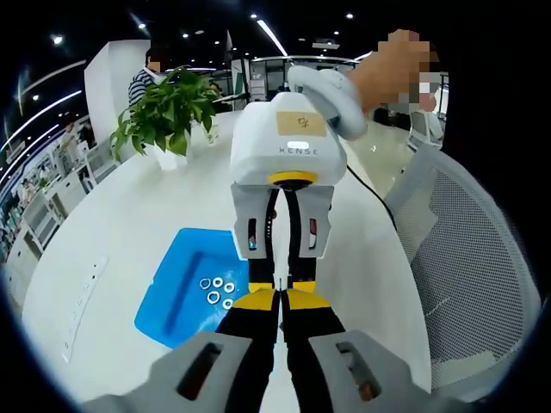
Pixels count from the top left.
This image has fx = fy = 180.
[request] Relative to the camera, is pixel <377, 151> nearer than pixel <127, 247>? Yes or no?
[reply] No
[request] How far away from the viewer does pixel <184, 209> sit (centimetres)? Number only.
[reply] 36.8
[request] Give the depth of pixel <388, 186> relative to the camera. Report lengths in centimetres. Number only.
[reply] 175.8
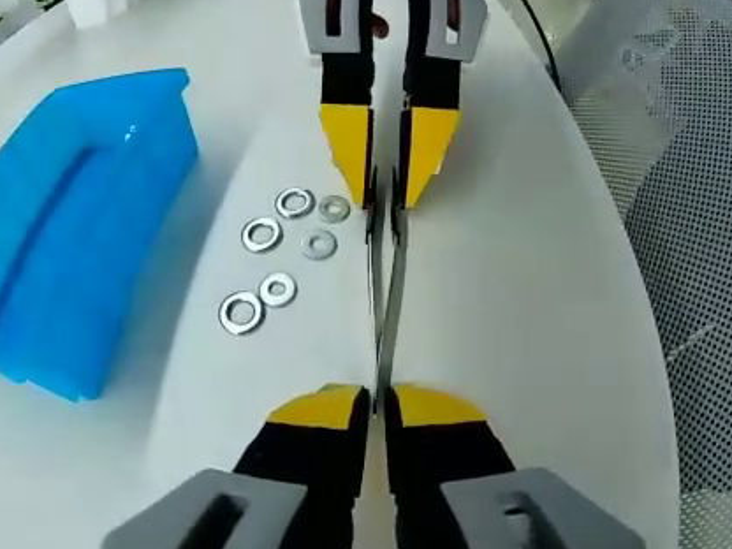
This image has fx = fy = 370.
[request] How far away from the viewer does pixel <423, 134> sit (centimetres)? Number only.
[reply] 14.4
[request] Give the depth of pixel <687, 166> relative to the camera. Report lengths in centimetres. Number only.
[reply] 15.8
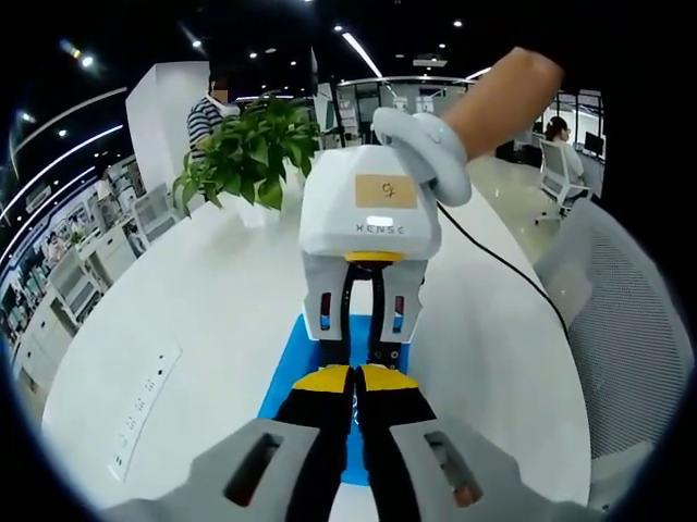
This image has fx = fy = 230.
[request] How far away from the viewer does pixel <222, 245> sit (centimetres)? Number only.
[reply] 53.7
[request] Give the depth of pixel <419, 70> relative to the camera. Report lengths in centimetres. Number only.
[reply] 407.3
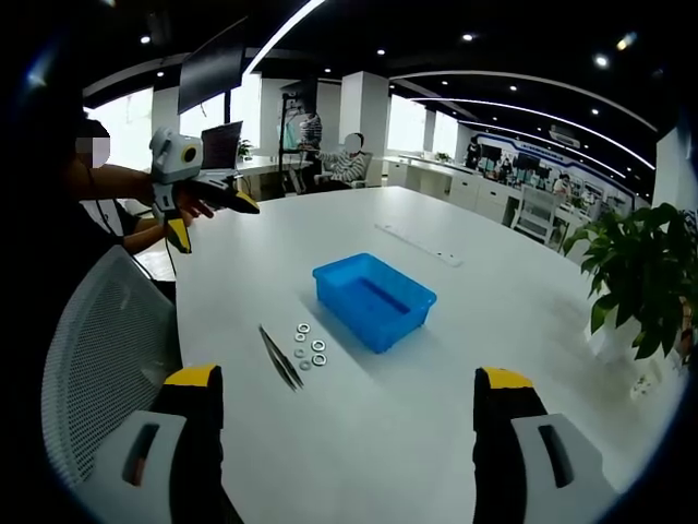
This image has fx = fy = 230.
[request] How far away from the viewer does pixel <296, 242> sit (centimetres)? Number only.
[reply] 56.8
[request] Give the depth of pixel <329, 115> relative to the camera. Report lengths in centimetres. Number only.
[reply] 404.4
